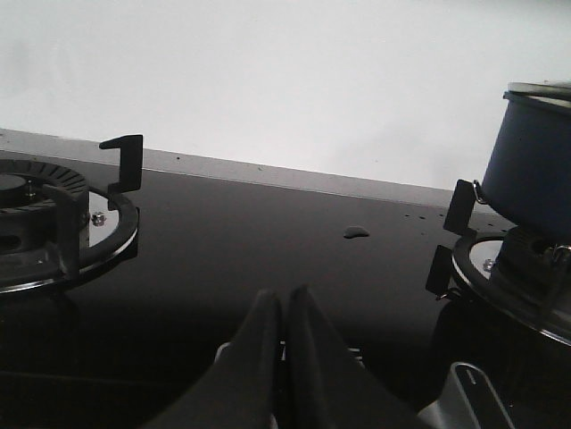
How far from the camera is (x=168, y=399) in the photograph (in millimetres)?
202

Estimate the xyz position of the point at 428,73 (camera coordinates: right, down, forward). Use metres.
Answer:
(0.178, -0.153, 0.552)

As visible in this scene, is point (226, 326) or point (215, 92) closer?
point (226, 326)

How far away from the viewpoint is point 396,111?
567 millimetres

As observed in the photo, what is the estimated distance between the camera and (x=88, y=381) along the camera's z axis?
206 millimetres

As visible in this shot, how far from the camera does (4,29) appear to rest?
50.2 cm

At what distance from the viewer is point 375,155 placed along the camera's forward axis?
0.59 meters

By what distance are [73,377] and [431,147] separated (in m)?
0.50

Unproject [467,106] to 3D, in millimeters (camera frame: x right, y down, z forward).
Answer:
(234, -116, 570)

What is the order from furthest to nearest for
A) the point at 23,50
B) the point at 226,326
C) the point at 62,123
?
the point at 62,123
the point at 23,50
the point at 226,326

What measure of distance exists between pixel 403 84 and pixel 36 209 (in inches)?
17.16

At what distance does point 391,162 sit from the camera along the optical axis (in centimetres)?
59.1

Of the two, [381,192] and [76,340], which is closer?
[76,340]

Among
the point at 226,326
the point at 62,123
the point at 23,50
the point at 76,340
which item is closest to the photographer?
the point at 76,340

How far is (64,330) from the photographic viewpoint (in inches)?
9.28

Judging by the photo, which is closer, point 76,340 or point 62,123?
point 76,340

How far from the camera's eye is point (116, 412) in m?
0.19

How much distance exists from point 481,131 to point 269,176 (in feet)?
0.94

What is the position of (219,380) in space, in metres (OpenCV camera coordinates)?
(-0.010, 0.027, 0.066)

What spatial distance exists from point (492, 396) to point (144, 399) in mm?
148

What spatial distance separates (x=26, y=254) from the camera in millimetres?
282

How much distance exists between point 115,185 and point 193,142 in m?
0.20
